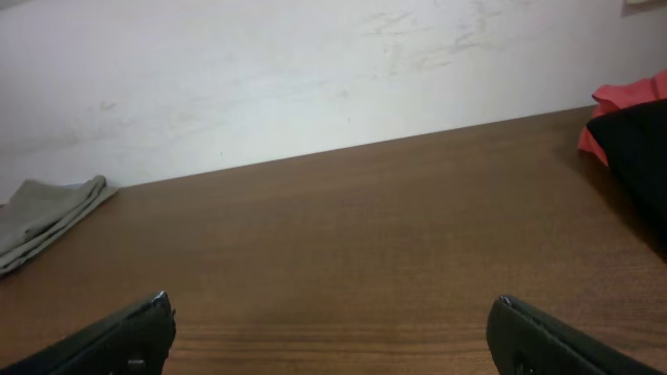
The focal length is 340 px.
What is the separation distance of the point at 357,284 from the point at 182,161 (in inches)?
20.45

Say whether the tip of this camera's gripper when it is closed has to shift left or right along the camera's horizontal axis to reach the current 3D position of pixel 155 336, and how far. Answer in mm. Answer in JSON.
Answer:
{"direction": "left", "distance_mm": 44}

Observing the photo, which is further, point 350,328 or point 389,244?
point 389,244

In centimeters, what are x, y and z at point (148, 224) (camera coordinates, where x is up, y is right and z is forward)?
(-6.5, -30.8, 56.9)

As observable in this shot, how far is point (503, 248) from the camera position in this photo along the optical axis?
33.2 centimetres

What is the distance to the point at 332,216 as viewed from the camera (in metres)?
0.46

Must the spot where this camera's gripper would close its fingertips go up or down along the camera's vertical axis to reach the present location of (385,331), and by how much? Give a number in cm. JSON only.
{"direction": "down", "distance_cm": 8.8}

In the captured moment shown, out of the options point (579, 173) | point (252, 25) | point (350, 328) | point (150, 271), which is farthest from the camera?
point (252, 25)

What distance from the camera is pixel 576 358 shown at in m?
0.06

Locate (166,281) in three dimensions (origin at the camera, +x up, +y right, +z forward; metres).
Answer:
(-0.119, -0.205, 0.419)

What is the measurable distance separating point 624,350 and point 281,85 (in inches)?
21.80

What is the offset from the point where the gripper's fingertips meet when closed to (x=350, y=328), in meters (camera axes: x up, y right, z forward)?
(-0.090, 0.018, 0.201)

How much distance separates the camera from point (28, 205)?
2.297 feet

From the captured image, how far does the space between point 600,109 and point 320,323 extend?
1.450ft

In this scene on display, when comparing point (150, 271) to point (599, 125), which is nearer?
point (599, 125)

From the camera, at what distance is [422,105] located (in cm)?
59.1

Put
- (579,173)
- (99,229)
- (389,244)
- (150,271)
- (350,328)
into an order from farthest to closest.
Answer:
(99,229) > (150,271) > (579,173) > (389,244) > (350,328)

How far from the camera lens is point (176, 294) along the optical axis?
0.39 metres

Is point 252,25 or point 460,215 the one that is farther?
point 252,25

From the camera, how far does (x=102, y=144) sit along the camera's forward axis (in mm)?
706

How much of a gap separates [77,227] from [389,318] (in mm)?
623

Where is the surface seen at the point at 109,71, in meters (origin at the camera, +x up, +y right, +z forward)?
(0.214, -0.411, 0.624)

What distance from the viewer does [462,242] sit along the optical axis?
354 millimetres

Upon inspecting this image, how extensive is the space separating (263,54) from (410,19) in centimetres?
24.8

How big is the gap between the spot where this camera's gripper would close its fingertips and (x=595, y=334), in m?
0.25

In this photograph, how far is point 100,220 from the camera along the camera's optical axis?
63.0 cm

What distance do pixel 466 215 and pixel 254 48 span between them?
1.421 ft
